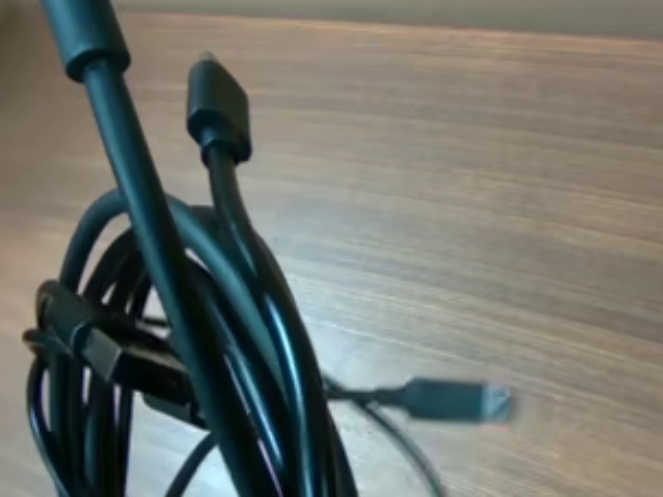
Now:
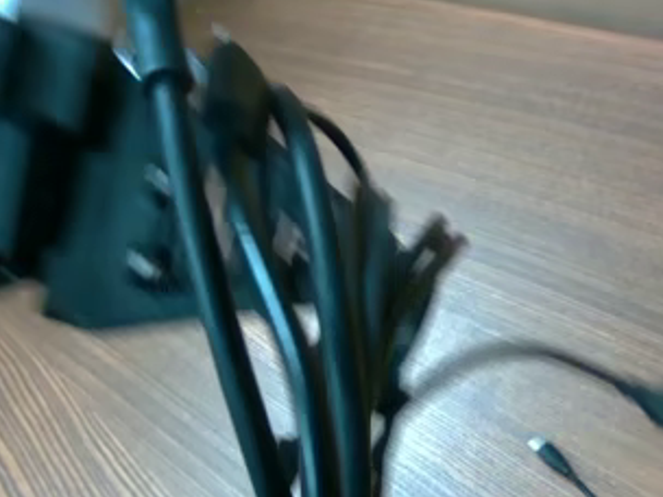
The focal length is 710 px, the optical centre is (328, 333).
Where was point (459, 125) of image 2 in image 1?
[269, 132]
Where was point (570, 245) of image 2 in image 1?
[387, 229]
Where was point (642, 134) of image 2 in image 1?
[434, 115]
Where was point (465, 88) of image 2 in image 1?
[269, 96]
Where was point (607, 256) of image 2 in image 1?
[422, 233]
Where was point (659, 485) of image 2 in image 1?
[500, 436]
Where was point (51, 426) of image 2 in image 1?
out of view
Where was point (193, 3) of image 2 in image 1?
out of view
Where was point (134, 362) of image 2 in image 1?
out of view
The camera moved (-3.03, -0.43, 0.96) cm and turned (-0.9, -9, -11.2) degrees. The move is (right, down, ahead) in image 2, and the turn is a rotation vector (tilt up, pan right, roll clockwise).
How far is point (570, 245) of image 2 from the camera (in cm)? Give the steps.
Match in image 1: (387, 229)
Lens distortion: small
Corrected for the turn = (387, 229) rotated by (0.9, 9, 11.2) degrees = (522, 240)
Disparity in x = 522 − 570 = -48 px
Pixels from centre = 522 − 328 = 194 px
Depth = (focal length × move right − pixels from centre × move ahead) ÷ disparity = (710 × (-3.03) − 194 × 0.96) ÷ (-48) = (-2151.3 − 186.24) ÷ (-48) = -2337.54 ÷ (-48) = 48.7 cm
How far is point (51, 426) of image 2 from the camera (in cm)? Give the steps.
Match in image 1: out of view, so can't triangulate
Depth by eye ≈ 58.8 cm
